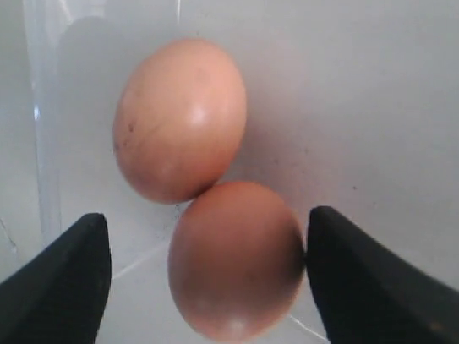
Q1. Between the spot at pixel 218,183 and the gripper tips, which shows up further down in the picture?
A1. the gripper tips

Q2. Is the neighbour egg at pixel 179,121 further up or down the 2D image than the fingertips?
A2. up

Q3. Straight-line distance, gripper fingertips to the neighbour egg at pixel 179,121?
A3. 36 mm

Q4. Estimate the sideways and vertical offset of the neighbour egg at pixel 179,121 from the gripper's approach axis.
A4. left by 8 mm and up by 33 mm

